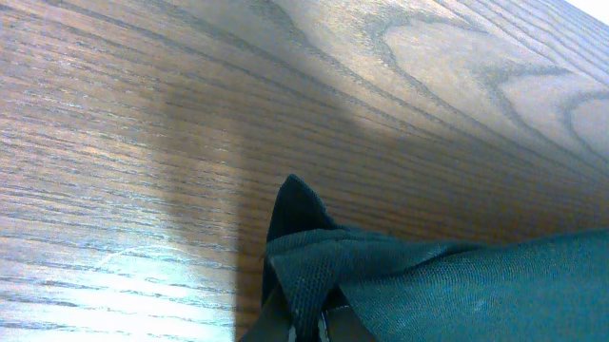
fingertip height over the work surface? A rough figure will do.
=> 9 cm
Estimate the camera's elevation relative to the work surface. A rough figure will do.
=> 18 cm
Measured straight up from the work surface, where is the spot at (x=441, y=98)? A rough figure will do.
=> 0 cm
